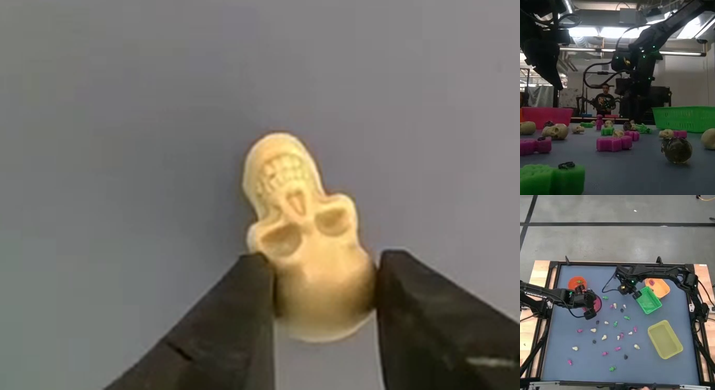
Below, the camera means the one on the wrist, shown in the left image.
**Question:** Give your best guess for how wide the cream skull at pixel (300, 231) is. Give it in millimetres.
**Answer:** 18mm or so.

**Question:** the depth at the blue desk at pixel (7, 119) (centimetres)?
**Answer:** Depth: 10.9cm.

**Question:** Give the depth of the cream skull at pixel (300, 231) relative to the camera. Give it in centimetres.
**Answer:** Approximately 10.8cm.

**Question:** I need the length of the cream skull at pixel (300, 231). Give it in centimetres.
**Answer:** About 3.5cm, I think.

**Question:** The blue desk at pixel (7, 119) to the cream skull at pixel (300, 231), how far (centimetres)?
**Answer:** About 5.0cm, straight-line.

